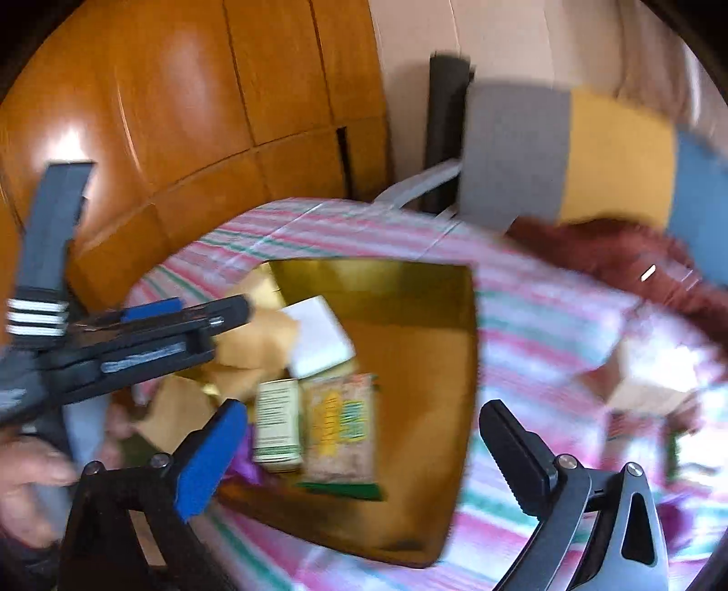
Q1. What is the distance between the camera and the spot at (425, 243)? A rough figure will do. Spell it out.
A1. Forty-two centimetres.

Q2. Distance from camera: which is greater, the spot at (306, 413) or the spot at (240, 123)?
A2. The spot at (240, 123).

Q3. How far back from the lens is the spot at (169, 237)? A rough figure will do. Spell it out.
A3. Sixty-five centimetres.

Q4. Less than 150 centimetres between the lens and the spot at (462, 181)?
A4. Yes.

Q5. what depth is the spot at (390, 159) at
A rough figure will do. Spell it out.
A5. One hundred twenty-eight centimetres.

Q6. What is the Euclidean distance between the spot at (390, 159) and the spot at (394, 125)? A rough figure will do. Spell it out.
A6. Nineteen centimetres.

